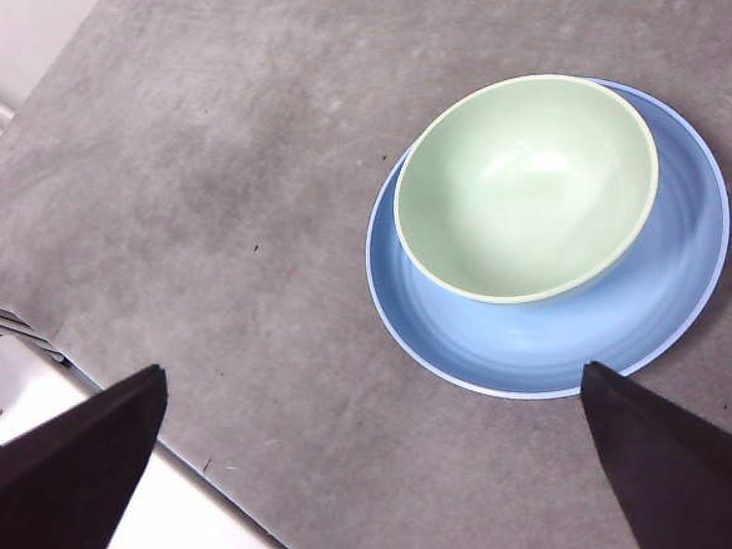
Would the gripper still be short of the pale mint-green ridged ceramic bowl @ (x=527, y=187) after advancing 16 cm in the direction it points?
yep

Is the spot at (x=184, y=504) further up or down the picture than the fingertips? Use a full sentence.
The spot at (x=184, y=504) is further down in the picture.

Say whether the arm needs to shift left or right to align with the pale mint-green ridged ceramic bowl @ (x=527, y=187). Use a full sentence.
Relative to my fingers, the pale mint-green ridged ceramic bowl @ (x=527, y=187) is on my right.

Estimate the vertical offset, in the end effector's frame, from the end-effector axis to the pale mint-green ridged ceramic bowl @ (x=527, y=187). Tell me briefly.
It's 2.3 cm down in the gripper's frame.

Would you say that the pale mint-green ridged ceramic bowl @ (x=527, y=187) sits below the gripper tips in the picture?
Nope.

